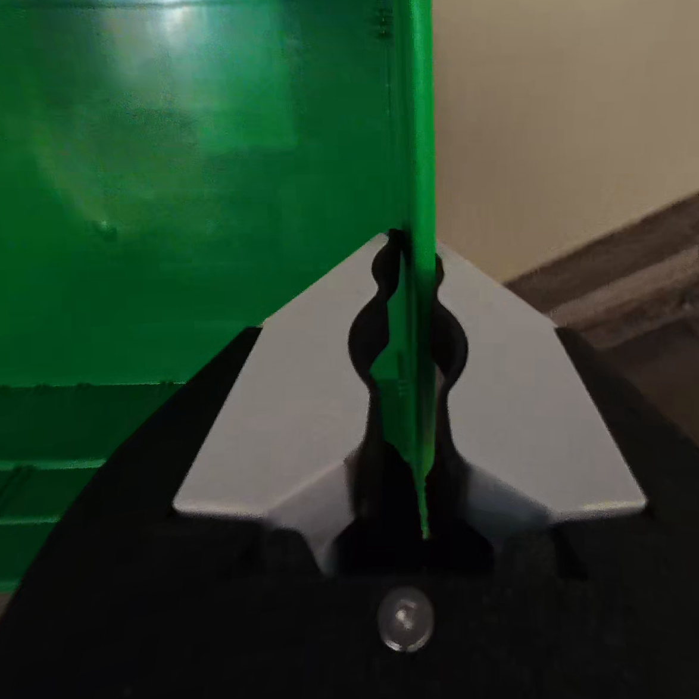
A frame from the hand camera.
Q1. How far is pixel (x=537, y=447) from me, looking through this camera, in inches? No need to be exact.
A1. Approximately 3 in.

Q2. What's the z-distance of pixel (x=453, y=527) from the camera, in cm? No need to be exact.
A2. It's roughly 17 cm from the lens.

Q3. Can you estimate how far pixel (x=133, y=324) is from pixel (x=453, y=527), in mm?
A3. I get 184 mm.

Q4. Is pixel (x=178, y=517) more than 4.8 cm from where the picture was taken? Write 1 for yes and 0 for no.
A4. 1

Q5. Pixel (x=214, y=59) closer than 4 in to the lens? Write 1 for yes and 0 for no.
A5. 0

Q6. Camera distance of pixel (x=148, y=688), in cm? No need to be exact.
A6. 5 cm from the camera.

